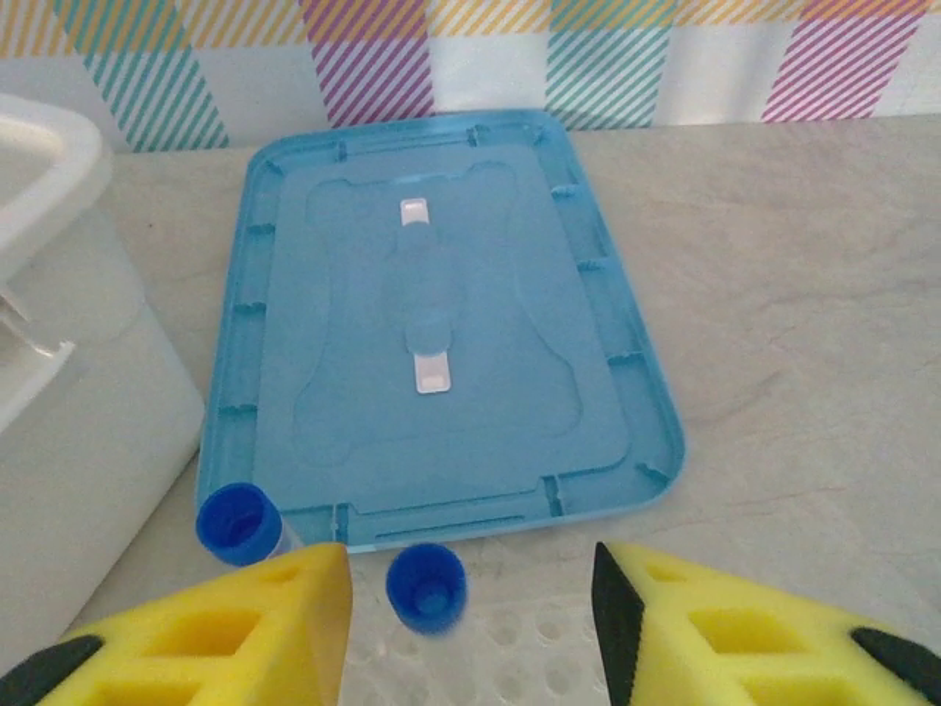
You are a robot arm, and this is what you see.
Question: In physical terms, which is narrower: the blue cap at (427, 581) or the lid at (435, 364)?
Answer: The blue cap

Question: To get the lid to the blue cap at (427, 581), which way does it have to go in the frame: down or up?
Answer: Down

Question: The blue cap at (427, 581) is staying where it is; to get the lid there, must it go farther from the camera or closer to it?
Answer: Closer

